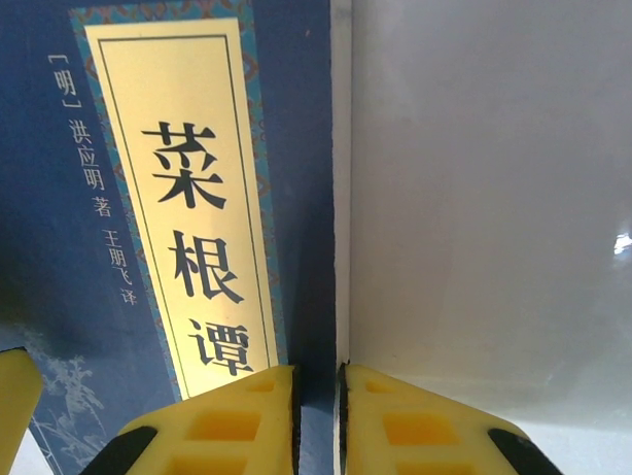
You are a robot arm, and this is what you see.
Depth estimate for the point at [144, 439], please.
Around 6.0 cm.
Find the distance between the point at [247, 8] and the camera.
Around 6.3 cm.
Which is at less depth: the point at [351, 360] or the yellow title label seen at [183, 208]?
The yellow title label seen at [183, 208].
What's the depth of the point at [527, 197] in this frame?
Around 7.4 cm.
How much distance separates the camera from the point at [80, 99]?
Around 7.9 cm.
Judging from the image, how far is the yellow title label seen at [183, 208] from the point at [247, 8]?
Around 4.0 cm.
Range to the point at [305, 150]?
Around 7.0 cm.
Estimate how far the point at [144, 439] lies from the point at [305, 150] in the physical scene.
Around 5.2 cm.
